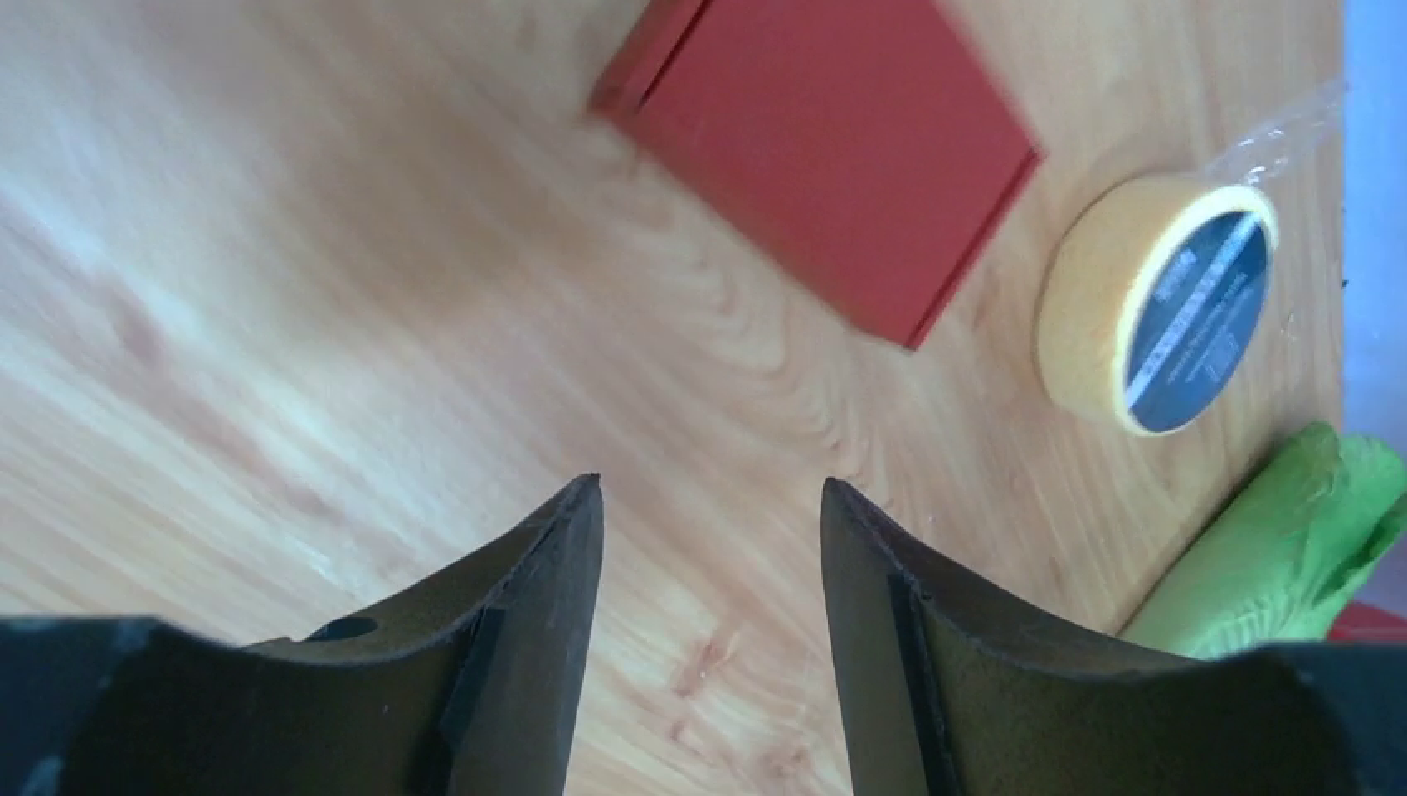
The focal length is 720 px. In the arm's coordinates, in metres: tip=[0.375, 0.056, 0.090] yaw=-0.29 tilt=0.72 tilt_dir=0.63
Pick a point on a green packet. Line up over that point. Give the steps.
Green packet: at (1295, 549)
Spot straight below the gripper: (581, 381)
Offset right in the image ≈ 0.407 m
Offset up in the image ≈ -0.144 m
Image right, in the arm's axes = (cos(yaw), sin(yaw)) = (cos(-0.29), sin(-0.29)) = (0.958, -0.286)
Image up, in the arm's axes = (-sin(yaw), cos(yaw)) = (0.286, 0.958)
Move = offset right * image right + offset up * image up = 0.407 * (0.958, -0.286) + (-0.144) * (0.286, 0.958) = (0.349, -0.254) m
Goal = tip + move = (0.375, 0.056) + (0.349, -0.254) = (0.724, -0.198) m
Distance to move = sqrt(0.349^2 + (-0.254)^2) = 0.432 m
Lined up already (within 0.02 m)? 0.432 >= 0.02, so no
